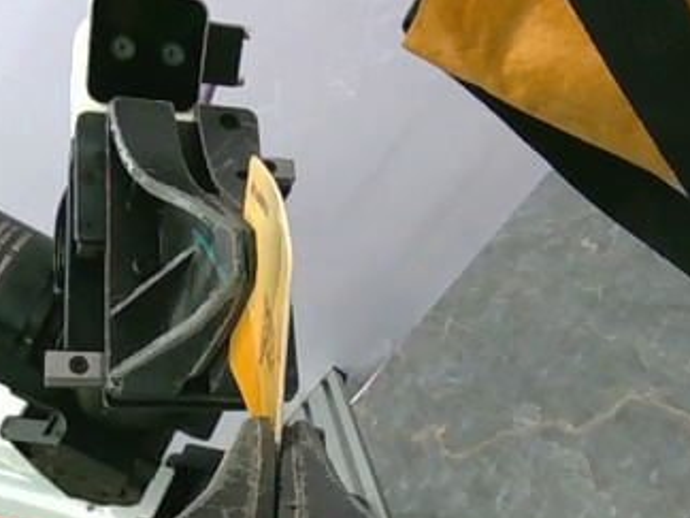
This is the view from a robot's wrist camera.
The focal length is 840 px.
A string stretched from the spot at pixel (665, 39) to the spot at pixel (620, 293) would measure 24.6 cm.
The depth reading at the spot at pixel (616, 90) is 33.5 cm.
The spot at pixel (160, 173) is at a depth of 24.8 cm.
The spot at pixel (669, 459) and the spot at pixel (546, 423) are 10.1 cm apart.
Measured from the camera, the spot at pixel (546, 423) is 49.8 cm away.
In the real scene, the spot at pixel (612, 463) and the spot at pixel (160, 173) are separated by 29.7 cm, point to point.
